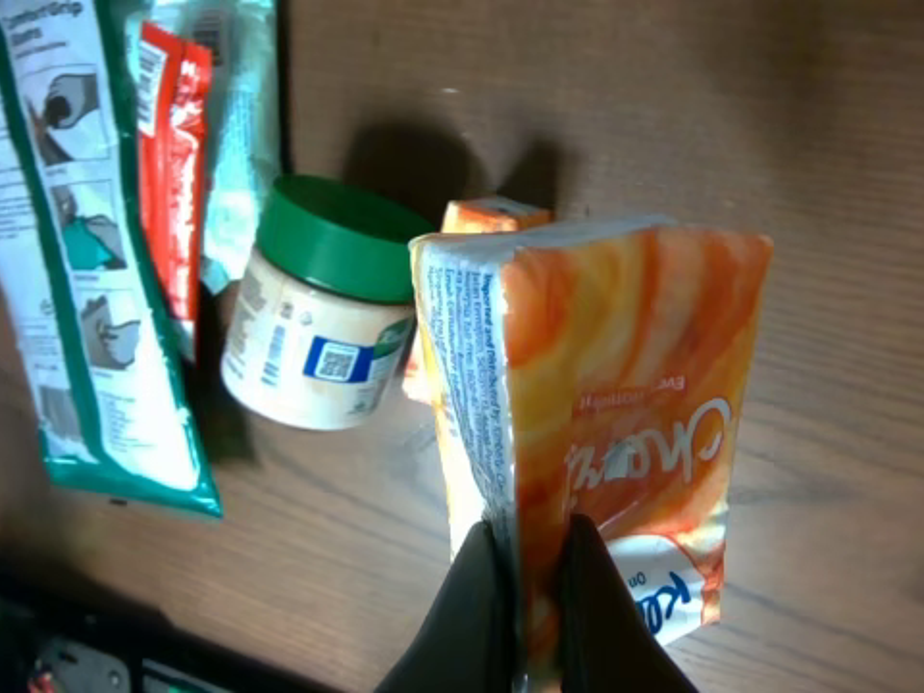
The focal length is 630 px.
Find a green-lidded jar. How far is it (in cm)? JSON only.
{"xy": [324, 316], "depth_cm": 21.8}
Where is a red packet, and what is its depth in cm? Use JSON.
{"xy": [174, 60], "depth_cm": 23.1}
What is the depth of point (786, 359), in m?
0.242
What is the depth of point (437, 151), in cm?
25.7
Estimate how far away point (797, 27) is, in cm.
21.2
